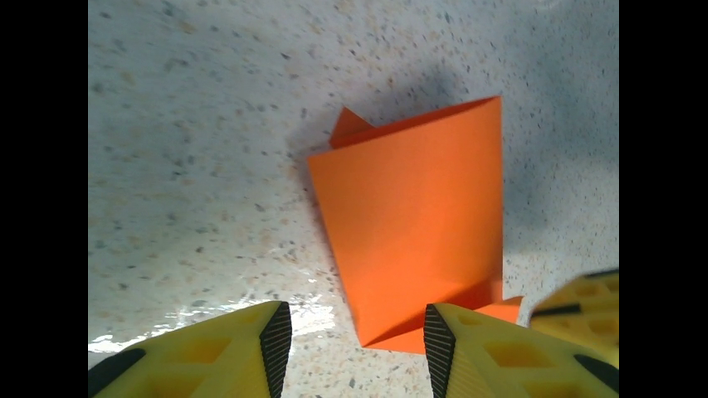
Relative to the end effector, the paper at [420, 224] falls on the right.
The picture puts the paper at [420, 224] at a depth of 5.9in.
